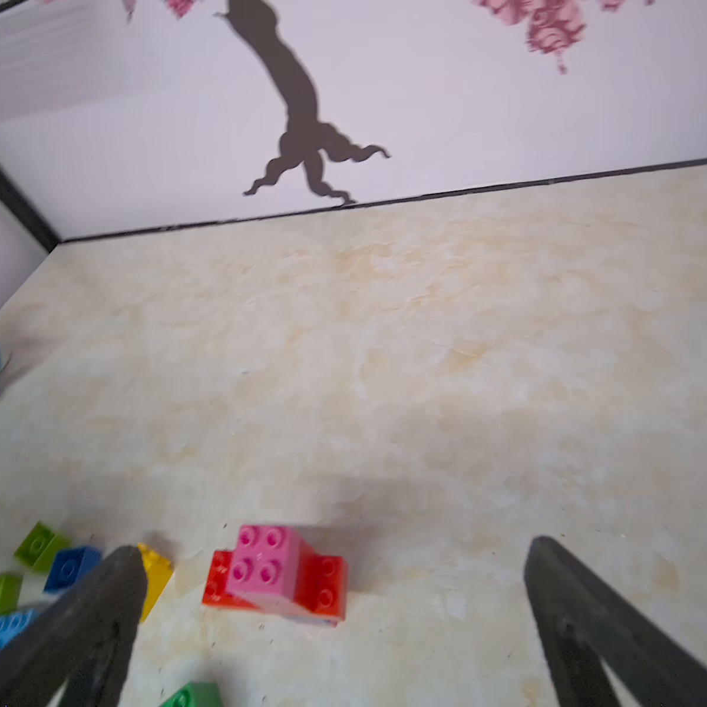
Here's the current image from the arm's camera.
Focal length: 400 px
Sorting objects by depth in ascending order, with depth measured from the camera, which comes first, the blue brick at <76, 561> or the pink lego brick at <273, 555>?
the pink lego brick
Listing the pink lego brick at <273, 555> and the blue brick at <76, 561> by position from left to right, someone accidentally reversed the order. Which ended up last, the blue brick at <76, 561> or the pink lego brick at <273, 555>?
the blue brick
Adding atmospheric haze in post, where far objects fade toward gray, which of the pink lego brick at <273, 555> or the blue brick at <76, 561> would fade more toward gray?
the blue brick
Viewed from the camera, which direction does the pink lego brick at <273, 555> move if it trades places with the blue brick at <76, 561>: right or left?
left
